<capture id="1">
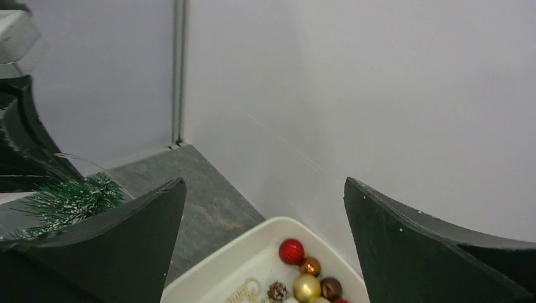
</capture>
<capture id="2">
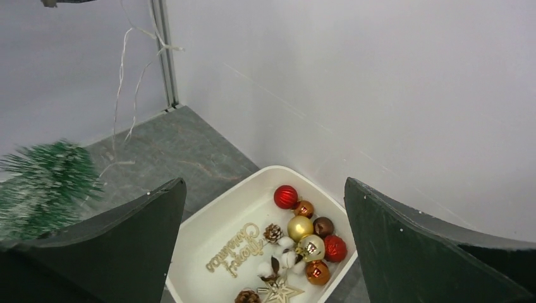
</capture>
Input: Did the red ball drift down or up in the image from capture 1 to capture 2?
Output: Up
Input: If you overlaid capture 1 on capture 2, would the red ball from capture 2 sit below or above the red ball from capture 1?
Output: Above
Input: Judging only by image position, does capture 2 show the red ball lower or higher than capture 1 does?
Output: Higher
